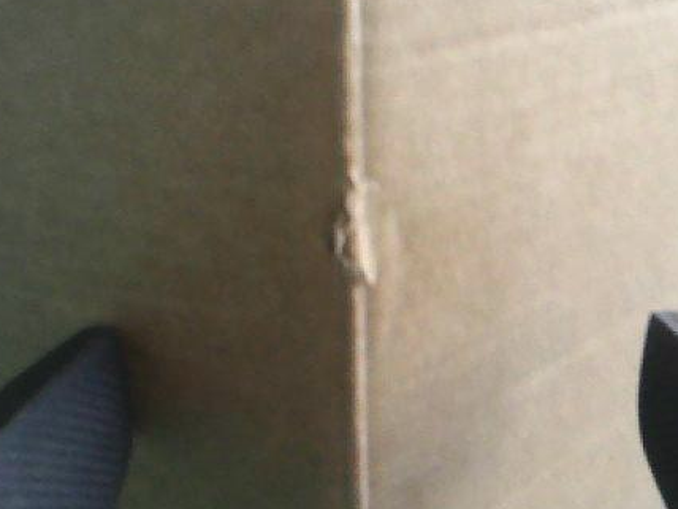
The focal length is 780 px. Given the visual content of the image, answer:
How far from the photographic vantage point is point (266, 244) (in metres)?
0.105

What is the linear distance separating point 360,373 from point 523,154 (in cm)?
4.4

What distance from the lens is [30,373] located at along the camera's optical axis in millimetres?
104

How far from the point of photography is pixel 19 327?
13.5cm

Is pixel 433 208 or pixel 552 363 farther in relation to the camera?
pixel 552 363

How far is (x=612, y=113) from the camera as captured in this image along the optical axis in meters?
0.139

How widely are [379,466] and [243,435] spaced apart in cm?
2.1

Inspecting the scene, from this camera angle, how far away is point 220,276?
4.36 inches

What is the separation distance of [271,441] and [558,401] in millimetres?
65

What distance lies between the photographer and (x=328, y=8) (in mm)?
89

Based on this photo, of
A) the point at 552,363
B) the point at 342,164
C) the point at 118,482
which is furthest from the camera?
the point at 552,363

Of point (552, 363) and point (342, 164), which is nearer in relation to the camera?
point (342, 164)

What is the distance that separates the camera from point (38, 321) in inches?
5.19

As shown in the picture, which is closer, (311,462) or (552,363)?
(311,462)

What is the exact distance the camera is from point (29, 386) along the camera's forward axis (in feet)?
0.330

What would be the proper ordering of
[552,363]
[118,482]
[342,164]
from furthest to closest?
1. [552,363]
2. [118,482]
3. [342,164]

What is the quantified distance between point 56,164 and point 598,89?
0.089 metres

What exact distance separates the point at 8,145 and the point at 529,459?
0.108m

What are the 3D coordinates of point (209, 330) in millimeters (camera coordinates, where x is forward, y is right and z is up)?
(116, -18, -11)

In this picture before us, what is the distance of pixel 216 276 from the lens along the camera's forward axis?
0.364ft

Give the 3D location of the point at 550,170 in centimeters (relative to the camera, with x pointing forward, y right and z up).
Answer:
(13.0, 3.6, 1.4)

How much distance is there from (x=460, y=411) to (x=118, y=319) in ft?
0.184

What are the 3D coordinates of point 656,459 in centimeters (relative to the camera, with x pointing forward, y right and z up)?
(11.6, 4.6, -2.9)
